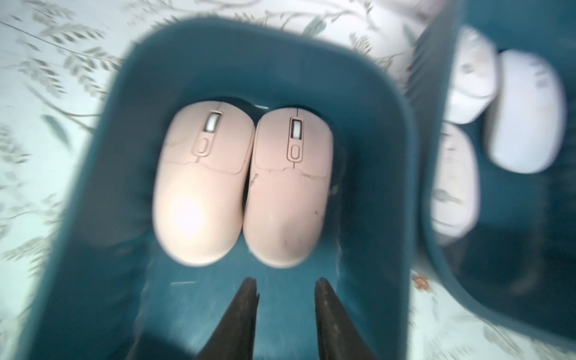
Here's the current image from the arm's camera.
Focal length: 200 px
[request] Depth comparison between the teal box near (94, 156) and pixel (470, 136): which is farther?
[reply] pixel (470, 136)
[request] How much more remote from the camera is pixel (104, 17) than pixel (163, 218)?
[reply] about 5.5 cm
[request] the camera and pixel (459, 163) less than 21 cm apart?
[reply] yep
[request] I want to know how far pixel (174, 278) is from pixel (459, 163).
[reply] about 23.3 cm
